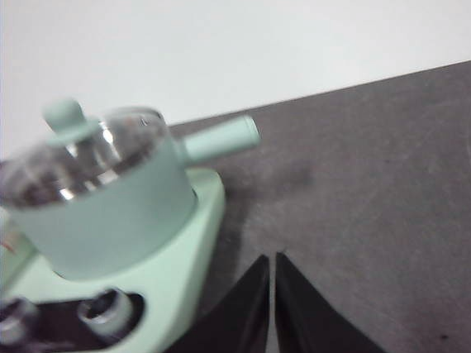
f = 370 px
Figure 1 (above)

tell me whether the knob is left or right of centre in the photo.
left
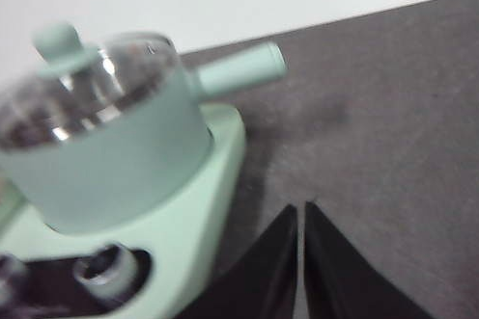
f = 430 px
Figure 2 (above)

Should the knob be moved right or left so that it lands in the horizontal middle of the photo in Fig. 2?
right
